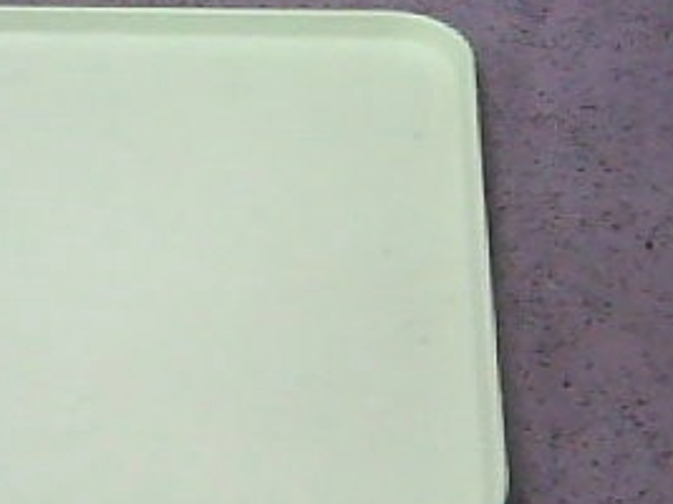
3D distance between the spot at <283, 371> and the spot at <407, 316>: 4.4cm
how much farther the spot at <470, 137> is than the spot at <306, 485>: 10.0cm
estimated depth of the spot at <127, 437>: 36.1cm
distance camera to the spot at <407, 316>: 39.5cm
straight-line distance the spot at <28, 454> to the spot at <265, 437>: 6.7cm
camera range to the spot at <28, 454>: 35.7cm
